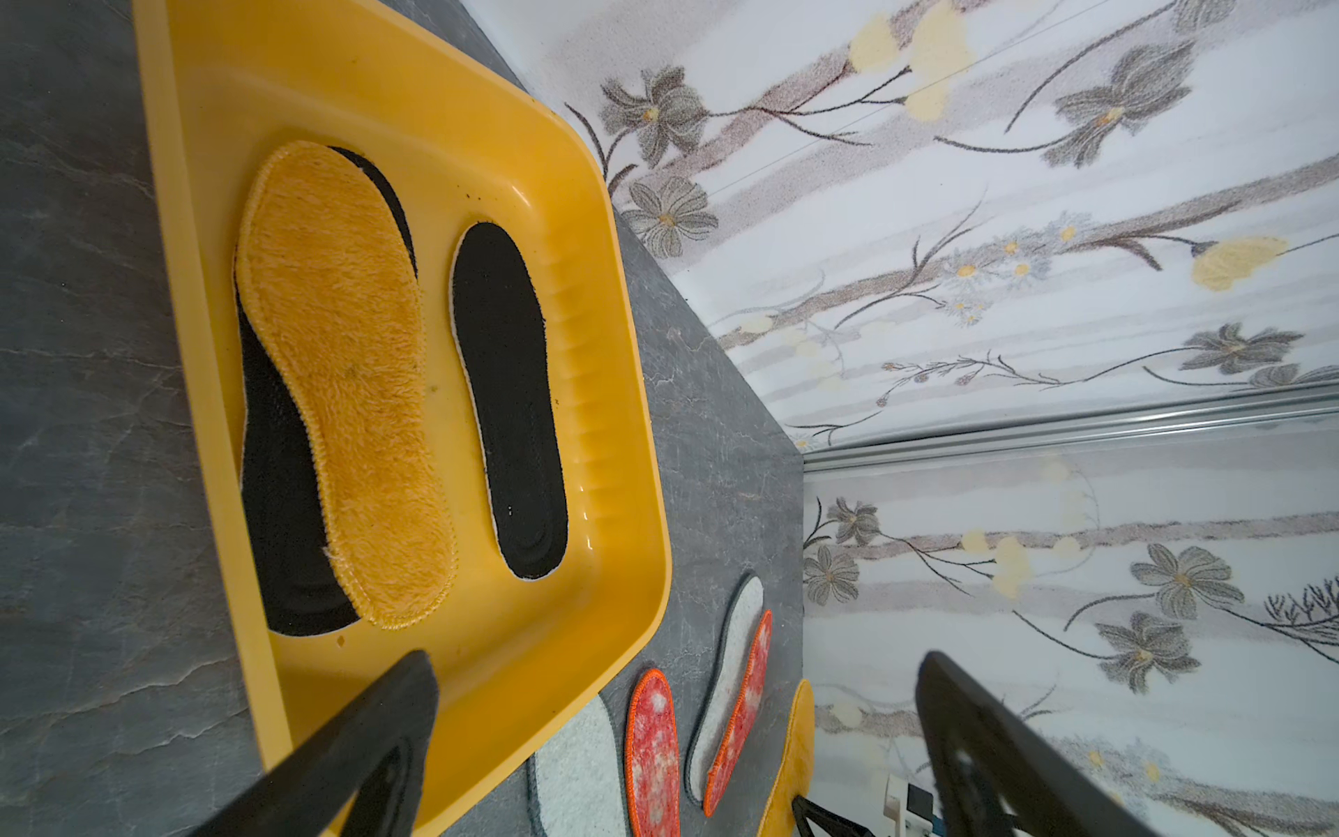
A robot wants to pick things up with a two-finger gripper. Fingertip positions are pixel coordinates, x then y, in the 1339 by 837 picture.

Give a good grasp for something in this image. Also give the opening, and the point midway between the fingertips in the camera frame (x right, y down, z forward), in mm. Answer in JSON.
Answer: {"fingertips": [[457, 437], [558, 430]], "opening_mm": 85, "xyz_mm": [-117, 12, 327]}

